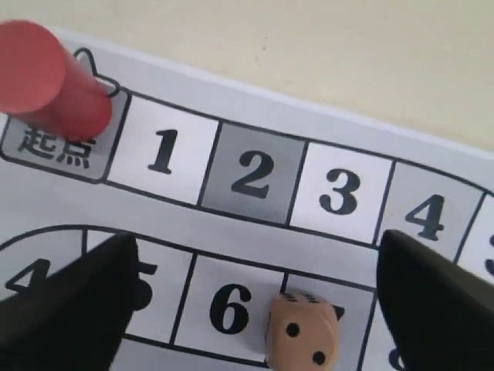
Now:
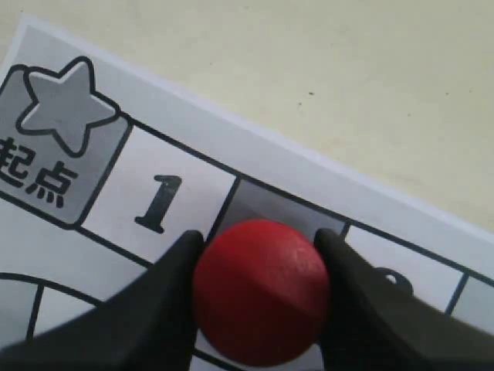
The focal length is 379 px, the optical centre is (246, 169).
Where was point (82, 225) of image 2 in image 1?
[108, 178]
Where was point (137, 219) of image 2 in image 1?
[149, 166]
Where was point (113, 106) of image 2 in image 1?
[113, 83]
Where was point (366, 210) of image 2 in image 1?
[317, 130]
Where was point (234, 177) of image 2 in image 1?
[217, 122]
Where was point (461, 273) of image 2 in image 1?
[391, 161]
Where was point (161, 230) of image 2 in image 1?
[169, 172]
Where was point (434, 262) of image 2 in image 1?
[372, 157]
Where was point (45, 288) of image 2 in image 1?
[89, 231]
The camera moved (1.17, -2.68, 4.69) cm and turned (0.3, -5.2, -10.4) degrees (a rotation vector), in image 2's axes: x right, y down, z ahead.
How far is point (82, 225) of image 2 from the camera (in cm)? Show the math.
Match in image 1: (108, 178)
Lens distortion: small
Without the rotation = (108, 178) rotated by (-0.3, 5.2, 10.4) degrees = (146, 158)
Parallax in y = 158 - 225 = -67 px
Pixels from centre = 158 - 169 = -11 px
Depth = (focal length * move down - pixels from centre * move ahead) / parallax = (379 * (-2.68) - (-11) * 4.69) / (-67) = (-1015.72 - (-51.59)) / (-67) = -964.13 / (-67) = 14.4 cm
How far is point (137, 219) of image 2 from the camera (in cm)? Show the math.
Match in image 1: (149, 166)
Lens distortion: small
Without the rotation = (149, 166) rotated by (-0.3, 5.2, 10.4) degrees = (187, 154)
Parallax in y = 154 - 219 = -65 px
Pixels from centre = 154 - 169 = -15 px
Depth = (focal length * move down - pixels from centre * move ahead) / parallax = (379 * (-2.68) - (-15) * 4.69) / (-65) = (-1015.72 - (-70.35)) / (-65) = -945.37 / (-65) = 14.5 cm
